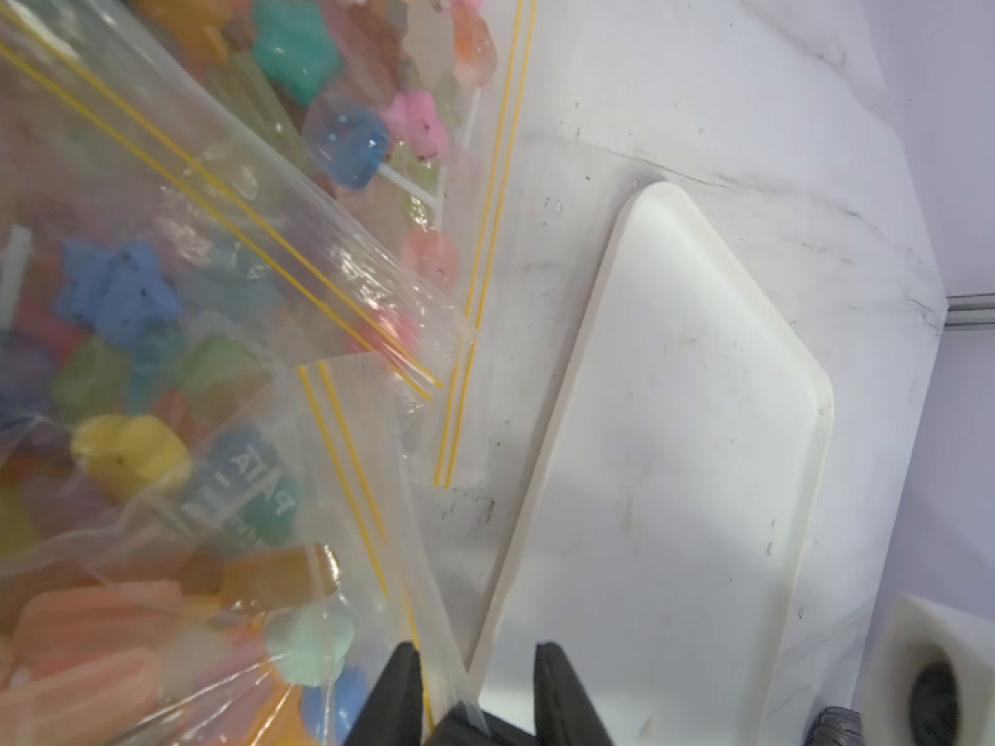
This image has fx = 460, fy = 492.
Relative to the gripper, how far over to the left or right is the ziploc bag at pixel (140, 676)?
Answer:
Approximately 7.5 cm left.
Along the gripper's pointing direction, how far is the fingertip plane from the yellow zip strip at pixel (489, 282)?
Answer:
11.5 cm along the approach axis.
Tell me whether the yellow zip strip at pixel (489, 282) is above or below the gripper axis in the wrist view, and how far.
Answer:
You need 4.8 cm up.
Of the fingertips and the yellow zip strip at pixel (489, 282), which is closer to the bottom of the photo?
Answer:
The fingertips are nearer the bottom of the photo than the yellow zip strip at pixel (489, 282).
